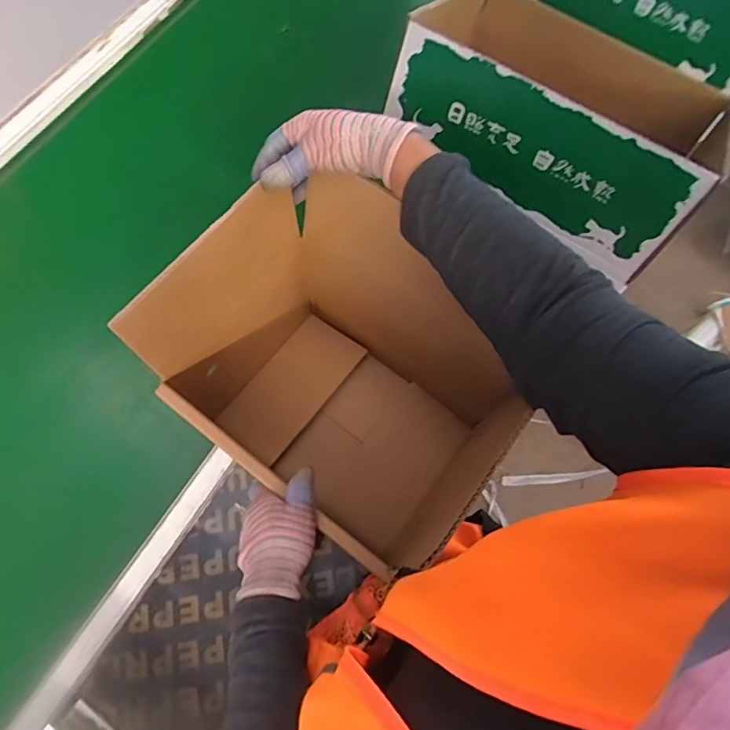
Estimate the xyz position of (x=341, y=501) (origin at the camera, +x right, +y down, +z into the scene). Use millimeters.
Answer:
(-29, 169, 624)

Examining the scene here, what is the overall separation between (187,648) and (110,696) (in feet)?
0.27

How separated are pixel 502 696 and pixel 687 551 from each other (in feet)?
0.33

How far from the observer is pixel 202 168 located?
711mm

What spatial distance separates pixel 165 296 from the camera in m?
0.40

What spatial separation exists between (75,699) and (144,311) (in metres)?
0.42

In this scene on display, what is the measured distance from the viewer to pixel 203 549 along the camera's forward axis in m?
0.58

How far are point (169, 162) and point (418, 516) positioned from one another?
589 mm

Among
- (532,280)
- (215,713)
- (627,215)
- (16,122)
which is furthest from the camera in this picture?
(16,122)

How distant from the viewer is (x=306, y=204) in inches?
19.53

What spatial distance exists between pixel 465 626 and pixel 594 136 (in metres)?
0.36

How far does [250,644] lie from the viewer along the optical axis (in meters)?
0.56

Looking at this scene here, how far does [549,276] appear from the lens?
355mm

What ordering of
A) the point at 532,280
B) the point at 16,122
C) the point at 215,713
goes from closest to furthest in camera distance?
the point at 532,280 < the point at 215,713 < the point at 16,122

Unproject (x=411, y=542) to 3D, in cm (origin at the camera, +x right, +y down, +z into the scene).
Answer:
(5.7, 21.8, 62.1)

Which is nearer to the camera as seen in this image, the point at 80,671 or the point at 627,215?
the point at 627,215

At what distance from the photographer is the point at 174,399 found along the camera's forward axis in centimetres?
46.7

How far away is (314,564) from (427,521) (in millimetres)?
146

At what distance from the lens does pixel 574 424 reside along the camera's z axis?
0.34 meters

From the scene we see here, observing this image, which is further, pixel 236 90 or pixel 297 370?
pixel 236 90

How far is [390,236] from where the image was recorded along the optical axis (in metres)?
0.46

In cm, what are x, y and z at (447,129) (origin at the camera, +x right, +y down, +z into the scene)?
(7.4, -20.9, 44.9)
